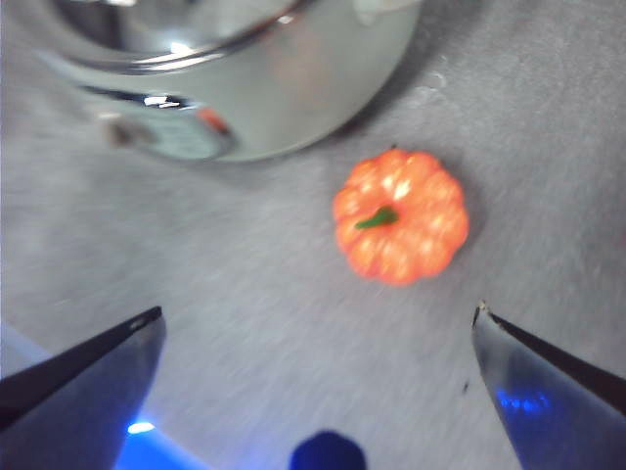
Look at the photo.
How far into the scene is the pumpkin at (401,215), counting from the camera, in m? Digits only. 0.256
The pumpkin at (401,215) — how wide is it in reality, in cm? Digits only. 8.0
